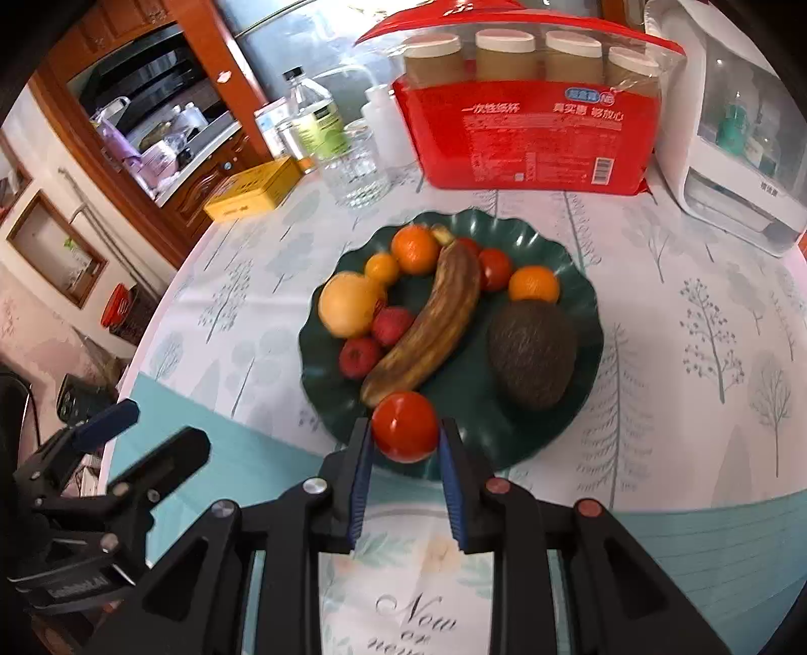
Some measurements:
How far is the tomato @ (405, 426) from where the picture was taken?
10.9 cm.
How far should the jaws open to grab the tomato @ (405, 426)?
2.5 cm.
